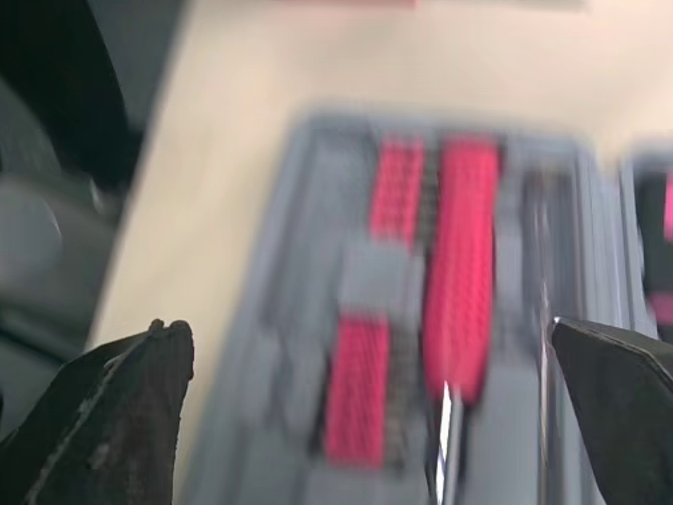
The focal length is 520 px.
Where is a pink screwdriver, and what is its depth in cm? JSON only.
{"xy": [458, 307], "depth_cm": 16.4}
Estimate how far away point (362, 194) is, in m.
0.198
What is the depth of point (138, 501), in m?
0.068
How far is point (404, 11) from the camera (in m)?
0.264
